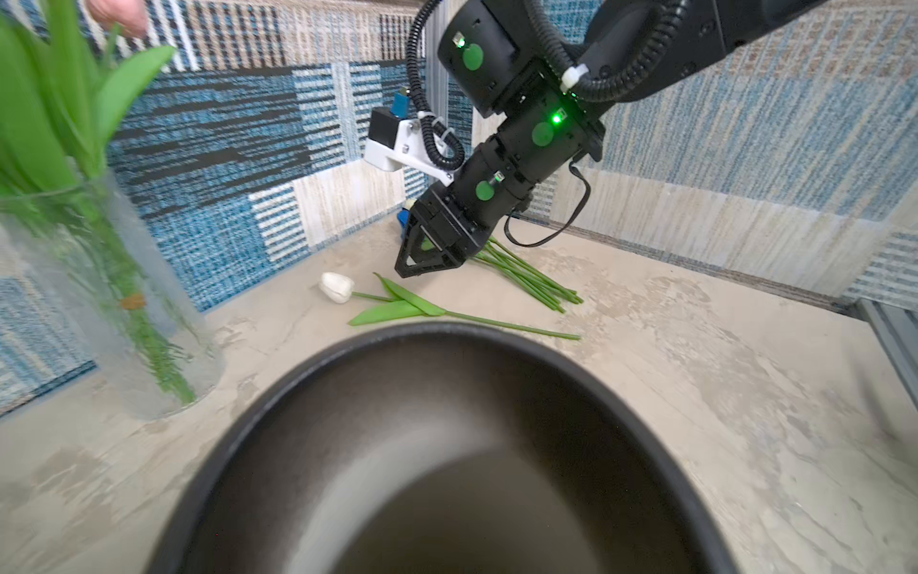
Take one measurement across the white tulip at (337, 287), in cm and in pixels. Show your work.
True size ≈ 4.4 cm
Edge pixels: (319, 280), (352, 294)
Apparent size = sqrt((352 - 319)^2 + (294 - 280)^2) = 36 px
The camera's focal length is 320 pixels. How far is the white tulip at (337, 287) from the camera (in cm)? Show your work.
Depth = focal length * true size / apparent size = 320 * 4.4 / 36 = 39.1 cm
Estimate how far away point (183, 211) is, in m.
0.404
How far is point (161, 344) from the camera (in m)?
0.286
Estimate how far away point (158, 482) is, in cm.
25.9
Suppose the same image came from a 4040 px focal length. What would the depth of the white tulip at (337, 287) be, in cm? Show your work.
Depth = focal length * true size / apparent size = 4040 * 4.4 / 36 = 493.8 cm
